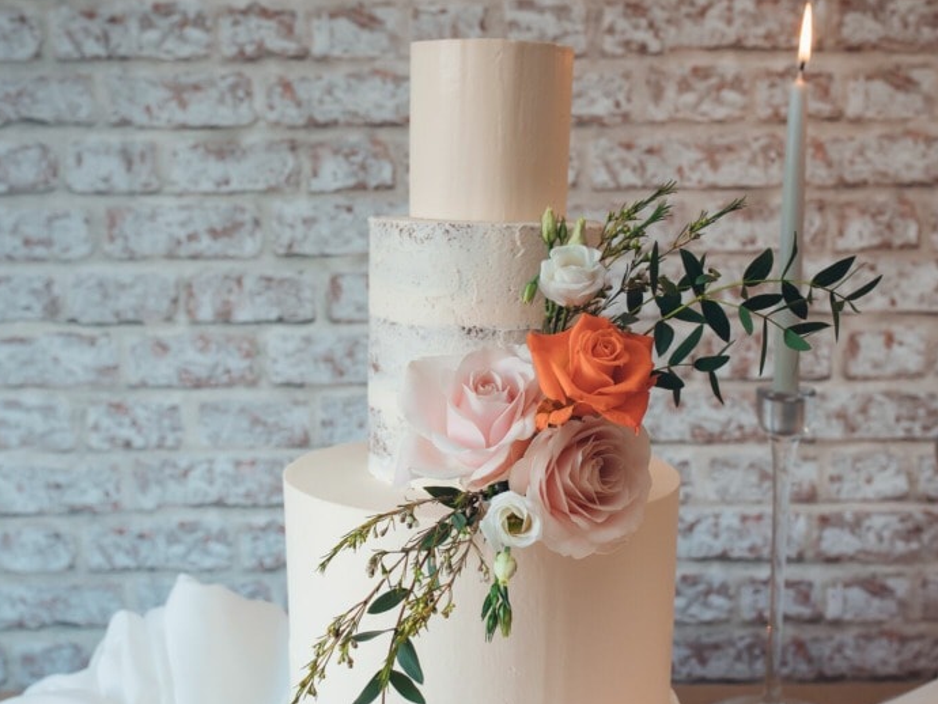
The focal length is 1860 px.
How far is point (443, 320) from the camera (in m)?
1.26
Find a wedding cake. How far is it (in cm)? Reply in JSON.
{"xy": [469, 307], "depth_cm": 125.2}
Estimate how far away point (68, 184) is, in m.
1.80
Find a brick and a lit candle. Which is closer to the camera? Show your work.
Brick: pixel (687, 162), depth ~ 181.4 cm
Lit candle: pixel (793, 203), depth ~ 150.5 cm
Compare the depths: 150.5 < 181.4
Closer to the camera: lit candle
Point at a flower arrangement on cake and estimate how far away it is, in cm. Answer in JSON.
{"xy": [543, 445], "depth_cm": 113.6}
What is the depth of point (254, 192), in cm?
181.0
